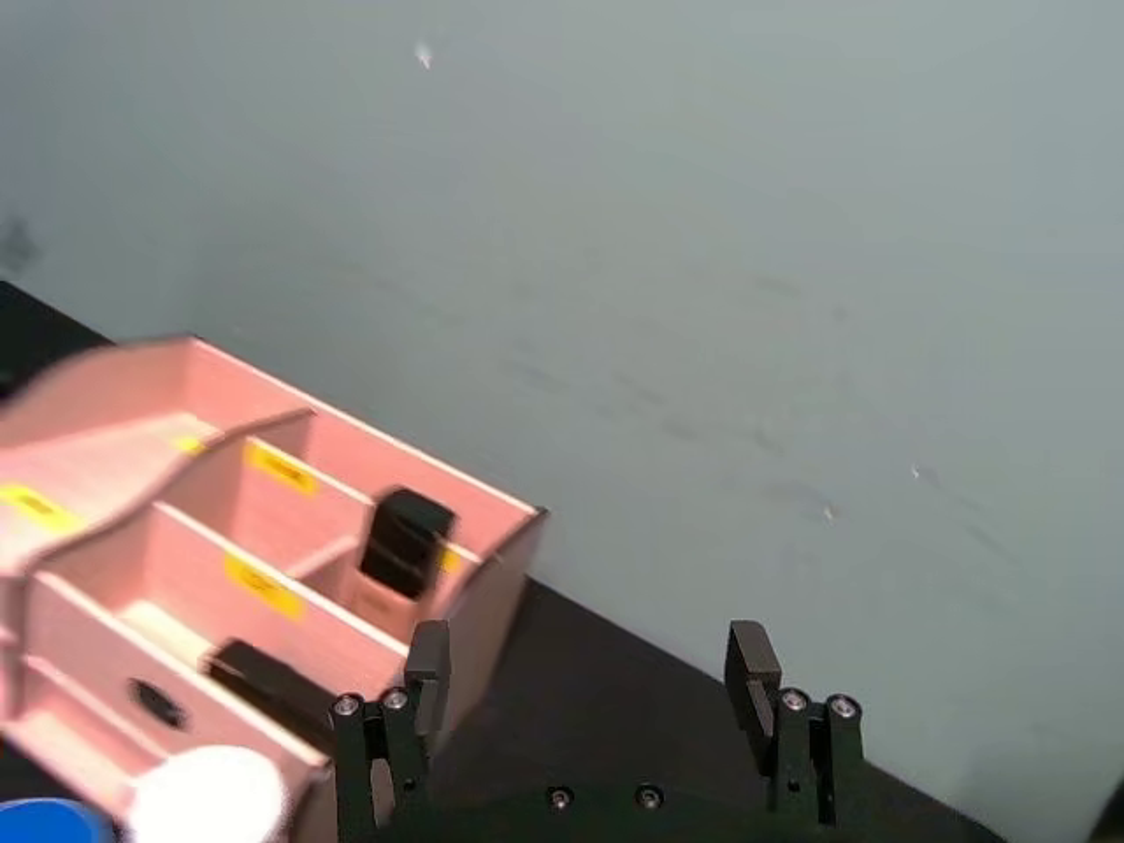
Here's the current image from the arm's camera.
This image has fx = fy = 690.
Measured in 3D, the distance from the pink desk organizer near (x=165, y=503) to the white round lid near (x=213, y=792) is twenty-one centimetres.
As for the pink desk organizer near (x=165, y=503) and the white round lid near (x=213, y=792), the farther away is the pink desk organizer.
